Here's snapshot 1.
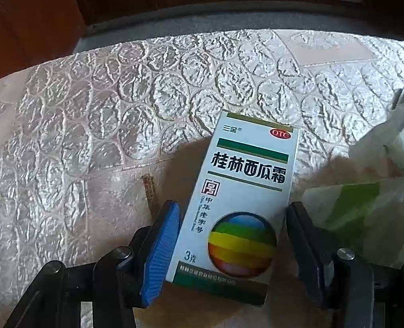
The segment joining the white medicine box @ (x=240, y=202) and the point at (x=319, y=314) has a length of 3.5 inches.
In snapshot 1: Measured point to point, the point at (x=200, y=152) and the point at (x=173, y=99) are 2.0 inches apart.
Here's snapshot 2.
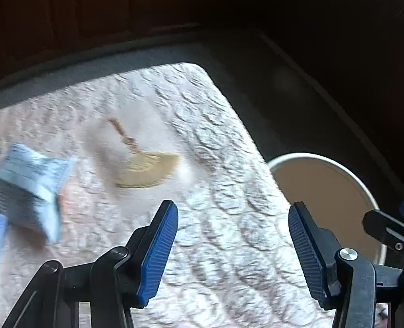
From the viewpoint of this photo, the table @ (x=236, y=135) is 11.0 inches away.
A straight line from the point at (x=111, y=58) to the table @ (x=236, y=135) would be 47.2 inches long.
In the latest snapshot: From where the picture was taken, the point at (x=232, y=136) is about 11.0 inches away.
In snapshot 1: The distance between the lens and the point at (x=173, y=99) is 7.2 inches.
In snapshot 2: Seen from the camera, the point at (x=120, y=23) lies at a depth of 41.3 inches.
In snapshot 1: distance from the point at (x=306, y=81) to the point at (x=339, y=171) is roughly 3.2 inches
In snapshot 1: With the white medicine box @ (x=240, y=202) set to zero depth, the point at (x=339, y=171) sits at 1.4 inches.
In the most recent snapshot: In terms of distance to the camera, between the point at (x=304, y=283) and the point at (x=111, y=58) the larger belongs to the point at (x=111, y=58).
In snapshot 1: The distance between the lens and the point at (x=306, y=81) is 7.2 inches.
